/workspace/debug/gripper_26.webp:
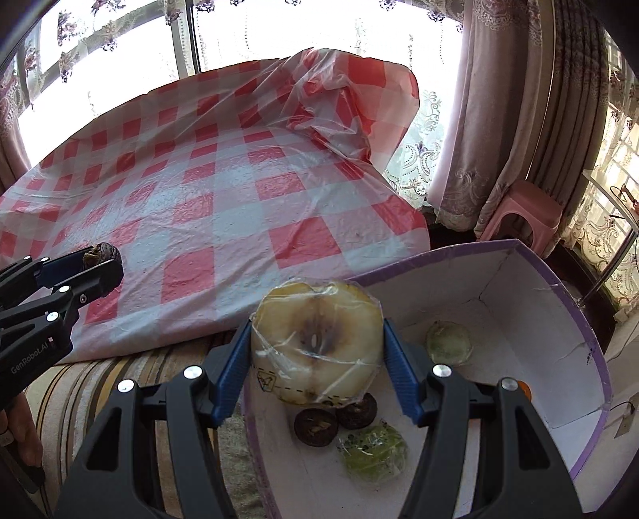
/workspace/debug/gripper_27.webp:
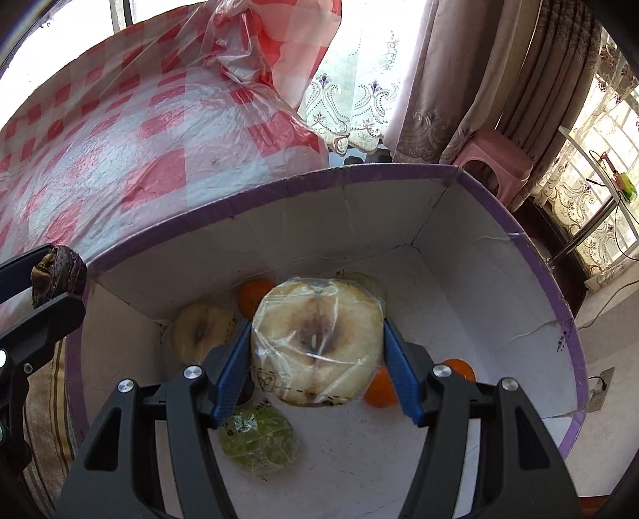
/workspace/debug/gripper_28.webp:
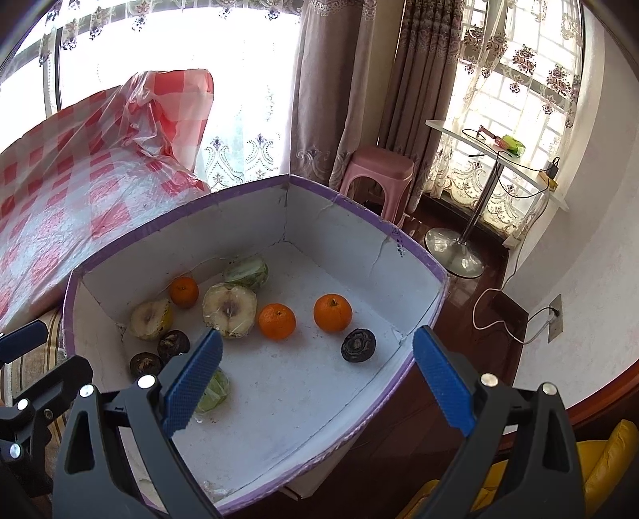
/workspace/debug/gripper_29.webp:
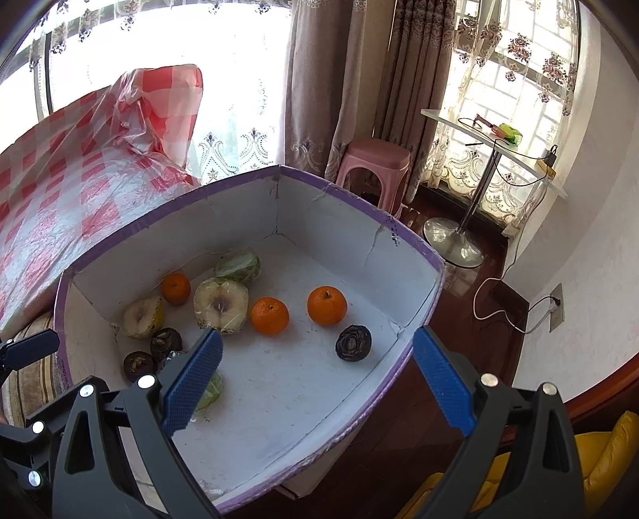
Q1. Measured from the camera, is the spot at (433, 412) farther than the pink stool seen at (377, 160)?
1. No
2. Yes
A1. 1.

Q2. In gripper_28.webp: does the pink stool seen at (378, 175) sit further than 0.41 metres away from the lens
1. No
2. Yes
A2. 2.

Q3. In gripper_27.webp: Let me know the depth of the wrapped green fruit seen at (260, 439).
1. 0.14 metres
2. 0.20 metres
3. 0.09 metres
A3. 1.

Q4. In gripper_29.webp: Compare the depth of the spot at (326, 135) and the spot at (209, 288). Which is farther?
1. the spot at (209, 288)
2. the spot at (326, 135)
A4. 2.

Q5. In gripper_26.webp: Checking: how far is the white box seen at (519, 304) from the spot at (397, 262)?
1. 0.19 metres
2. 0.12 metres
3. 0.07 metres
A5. 1.

